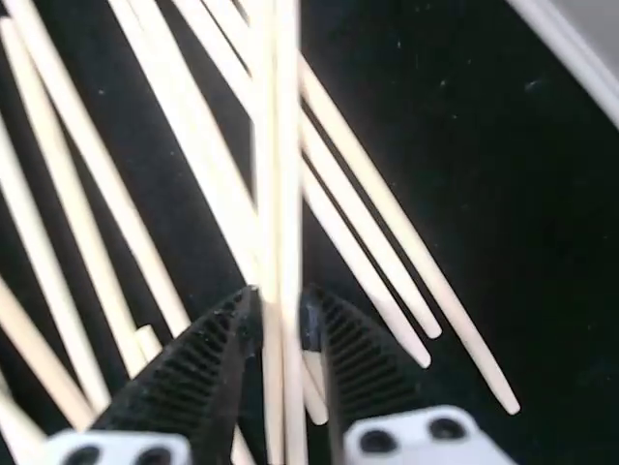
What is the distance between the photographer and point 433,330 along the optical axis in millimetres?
143

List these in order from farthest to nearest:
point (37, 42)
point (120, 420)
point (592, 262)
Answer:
1. point (592, 262)
2. point (37, 42)
3. point (120, 420)

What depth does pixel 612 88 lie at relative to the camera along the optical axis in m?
0.132

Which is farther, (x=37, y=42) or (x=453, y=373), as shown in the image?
(x=453, y=373)

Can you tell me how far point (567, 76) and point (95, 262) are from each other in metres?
0.148

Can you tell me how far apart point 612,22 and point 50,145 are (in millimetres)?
163

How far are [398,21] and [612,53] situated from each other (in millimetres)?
66

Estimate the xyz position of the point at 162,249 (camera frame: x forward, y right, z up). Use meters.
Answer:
(0.128, -0.041, -0.007)

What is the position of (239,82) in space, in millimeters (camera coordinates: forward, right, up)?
(121, -18, 39)

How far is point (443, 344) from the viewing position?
0.473 feet

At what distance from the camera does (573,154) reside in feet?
0.444

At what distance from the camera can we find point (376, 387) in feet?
0.296

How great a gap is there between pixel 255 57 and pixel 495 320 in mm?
110

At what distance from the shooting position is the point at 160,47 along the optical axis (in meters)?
0.116

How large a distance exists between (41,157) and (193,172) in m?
0.040

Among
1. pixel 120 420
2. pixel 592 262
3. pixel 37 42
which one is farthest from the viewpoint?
pixel 592 262

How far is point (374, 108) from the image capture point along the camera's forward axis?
4.97 inches

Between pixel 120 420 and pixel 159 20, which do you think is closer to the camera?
pixel 120 420

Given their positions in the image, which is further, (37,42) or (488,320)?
(488,320)

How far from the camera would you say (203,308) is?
0.133 meters

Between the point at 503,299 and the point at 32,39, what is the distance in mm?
155

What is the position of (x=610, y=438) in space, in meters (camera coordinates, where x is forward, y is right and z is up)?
(0.158, 0.111, -0.077)

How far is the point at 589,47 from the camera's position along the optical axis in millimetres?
129
